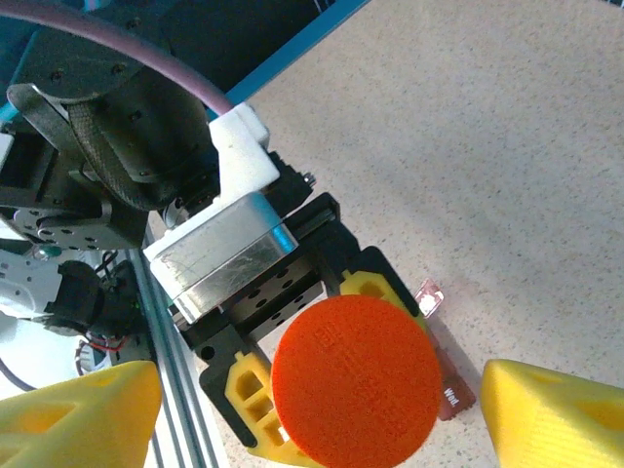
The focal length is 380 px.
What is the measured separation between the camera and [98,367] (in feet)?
1.877

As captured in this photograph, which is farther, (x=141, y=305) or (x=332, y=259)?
(x=141, y=305)

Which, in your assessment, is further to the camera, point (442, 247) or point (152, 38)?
point (442, 247)

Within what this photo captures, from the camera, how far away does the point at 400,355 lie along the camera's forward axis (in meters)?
0.111

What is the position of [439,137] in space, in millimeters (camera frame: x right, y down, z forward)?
(164, -130, 495)

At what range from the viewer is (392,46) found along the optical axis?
1.959 feet

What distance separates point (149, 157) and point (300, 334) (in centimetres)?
11.9

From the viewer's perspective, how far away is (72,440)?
2.41 inches

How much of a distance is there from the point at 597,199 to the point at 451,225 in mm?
144

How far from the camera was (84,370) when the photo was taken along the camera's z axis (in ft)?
1.894

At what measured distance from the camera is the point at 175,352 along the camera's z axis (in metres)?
0.522

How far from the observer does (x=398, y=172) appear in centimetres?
50.0

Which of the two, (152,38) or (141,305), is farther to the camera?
(141,305)

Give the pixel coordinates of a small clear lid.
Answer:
[429, 295]

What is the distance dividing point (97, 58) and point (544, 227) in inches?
16.40

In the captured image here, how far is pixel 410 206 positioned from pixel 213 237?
39.0 cm

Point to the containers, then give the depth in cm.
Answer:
(450,391), 35.1 cm

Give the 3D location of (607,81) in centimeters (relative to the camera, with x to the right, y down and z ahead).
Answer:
(33.8, -18.0, 43.4)

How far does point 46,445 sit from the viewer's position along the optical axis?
0.187ft
